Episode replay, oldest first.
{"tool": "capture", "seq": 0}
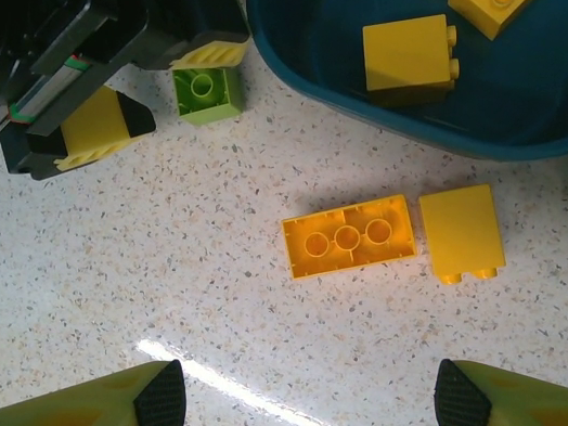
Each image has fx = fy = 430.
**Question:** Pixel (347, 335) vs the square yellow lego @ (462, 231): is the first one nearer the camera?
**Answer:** No.

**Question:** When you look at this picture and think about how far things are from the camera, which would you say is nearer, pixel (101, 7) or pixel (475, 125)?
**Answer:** pixel (101, 7)

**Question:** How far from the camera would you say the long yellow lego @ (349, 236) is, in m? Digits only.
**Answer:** 0.214

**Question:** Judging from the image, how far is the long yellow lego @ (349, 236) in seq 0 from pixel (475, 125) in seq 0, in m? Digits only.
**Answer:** 0.087

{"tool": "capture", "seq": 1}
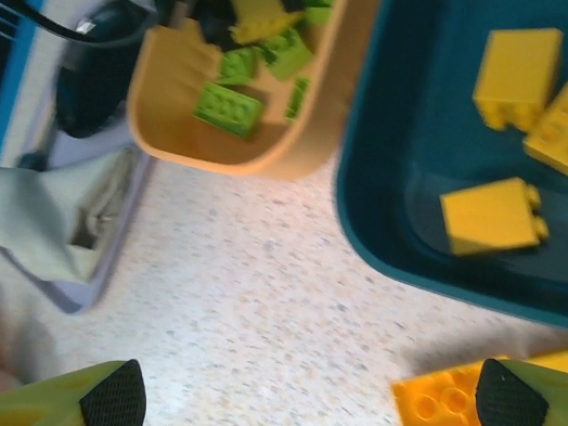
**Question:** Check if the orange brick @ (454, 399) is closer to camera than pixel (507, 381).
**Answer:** No.

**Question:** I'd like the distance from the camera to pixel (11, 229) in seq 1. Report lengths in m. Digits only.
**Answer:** 0.428

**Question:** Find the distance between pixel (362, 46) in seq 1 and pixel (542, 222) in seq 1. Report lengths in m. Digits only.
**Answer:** 0.149

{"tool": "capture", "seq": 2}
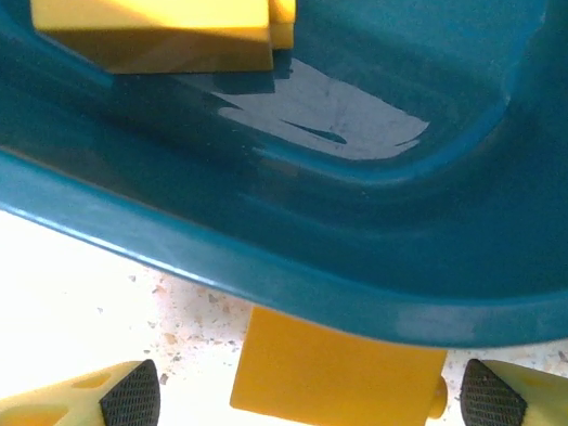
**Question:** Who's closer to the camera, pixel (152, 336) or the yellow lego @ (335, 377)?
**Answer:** yellow lego @ (335, 377)

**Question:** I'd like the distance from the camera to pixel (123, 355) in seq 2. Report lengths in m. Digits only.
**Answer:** 0.111

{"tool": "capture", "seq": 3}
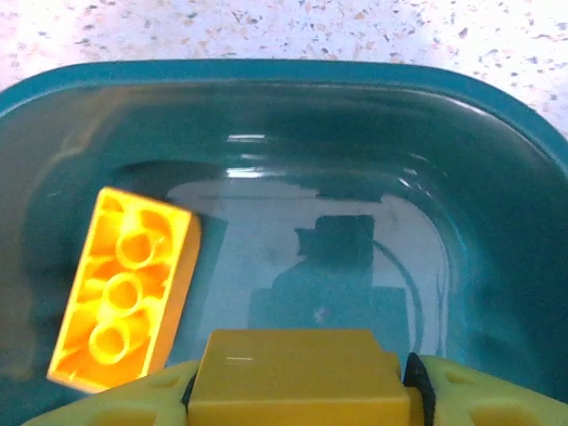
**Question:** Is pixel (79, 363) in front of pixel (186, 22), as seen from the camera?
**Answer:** Yes.

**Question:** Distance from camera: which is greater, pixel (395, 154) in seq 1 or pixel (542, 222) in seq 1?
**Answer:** pixel (395, 154) in seq 1

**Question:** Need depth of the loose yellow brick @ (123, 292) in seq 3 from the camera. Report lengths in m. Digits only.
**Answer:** 0.141

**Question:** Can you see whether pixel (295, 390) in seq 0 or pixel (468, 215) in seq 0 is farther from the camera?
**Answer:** pixel (295, 390) in seq 0

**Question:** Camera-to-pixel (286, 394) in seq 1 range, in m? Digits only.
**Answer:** 0.281

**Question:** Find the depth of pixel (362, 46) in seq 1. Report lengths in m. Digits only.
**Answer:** 0.265

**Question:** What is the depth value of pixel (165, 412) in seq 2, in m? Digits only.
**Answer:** 0.112

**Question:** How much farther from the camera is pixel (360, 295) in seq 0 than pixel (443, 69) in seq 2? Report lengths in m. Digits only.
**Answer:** 0.133

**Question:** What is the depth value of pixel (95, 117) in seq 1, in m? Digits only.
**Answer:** 0.433

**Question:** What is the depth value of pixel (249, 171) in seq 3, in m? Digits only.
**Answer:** 0.155

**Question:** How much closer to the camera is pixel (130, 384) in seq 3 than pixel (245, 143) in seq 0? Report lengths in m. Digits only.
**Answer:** 0.175

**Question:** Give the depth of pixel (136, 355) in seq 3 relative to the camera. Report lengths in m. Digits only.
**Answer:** 0.139

